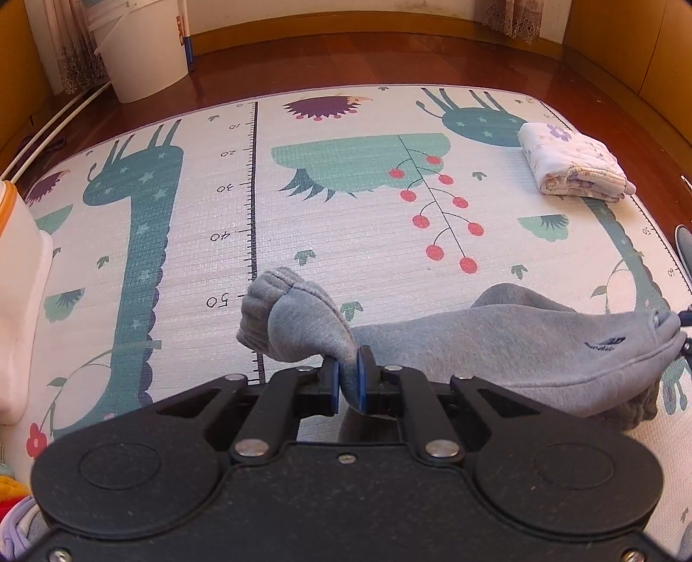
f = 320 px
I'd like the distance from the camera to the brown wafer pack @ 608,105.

I don't see a brown wafer pack.

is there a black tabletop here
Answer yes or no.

No.

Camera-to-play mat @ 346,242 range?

It's roughly 39.8 cm from the lens.

